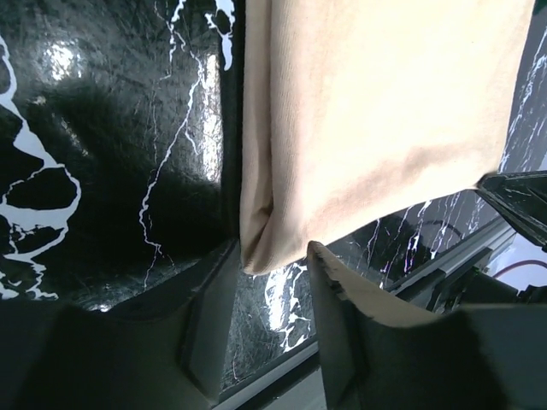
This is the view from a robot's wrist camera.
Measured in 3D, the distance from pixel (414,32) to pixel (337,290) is 140 mm.
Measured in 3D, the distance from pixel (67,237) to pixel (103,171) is 24 mm.
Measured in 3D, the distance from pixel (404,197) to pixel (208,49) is 153 mm.
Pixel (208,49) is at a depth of 111 mm.
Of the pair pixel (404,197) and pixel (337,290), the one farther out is pixel (404,197).
